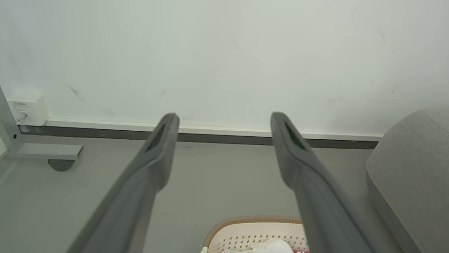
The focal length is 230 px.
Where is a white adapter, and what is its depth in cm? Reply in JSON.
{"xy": [28, 106], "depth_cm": 66.9}
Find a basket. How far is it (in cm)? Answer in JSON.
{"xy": [239, 231], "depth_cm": 45.2}
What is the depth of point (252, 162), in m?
0.781
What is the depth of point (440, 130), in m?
0.477
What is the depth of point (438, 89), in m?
0.774
